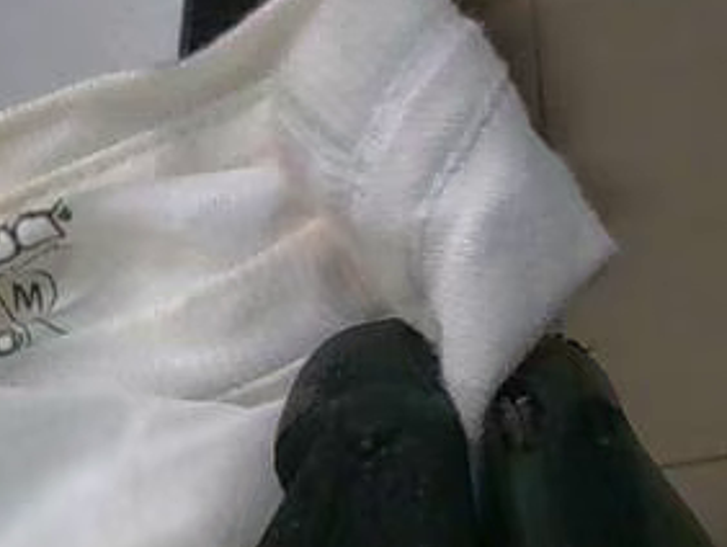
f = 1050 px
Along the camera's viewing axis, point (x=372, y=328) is 3.4 in out.
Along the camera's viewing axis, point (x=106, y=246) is 4.5 in out.
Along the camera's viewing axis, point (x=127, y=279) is 4.5 in out.
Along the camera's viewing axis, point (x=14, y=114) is 4.9 in out.
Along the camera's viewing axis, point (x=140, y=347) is 4.4 in out.
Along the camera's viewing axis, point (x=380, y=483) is 2.6 in out.
